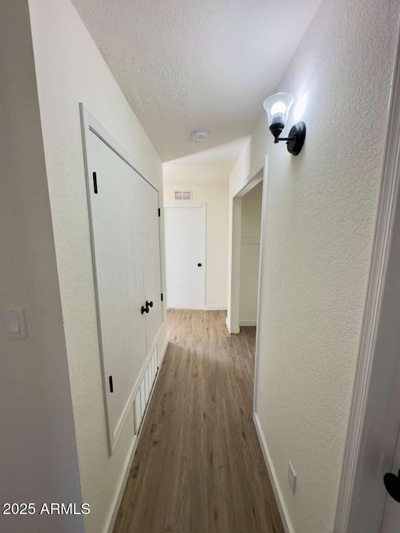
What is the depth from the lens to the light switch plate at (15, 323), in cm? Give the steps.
Opposite edges: (15, 308), (15, 338)
Physical size across the line of sight ≈ 10.8 cm
Size in the image = 338 - 308 = 30 px
Focal length ≈ 210 px
Depth = focal length × physical size / size in the image = 210 × 10.8 / 30 = 75.6 cm
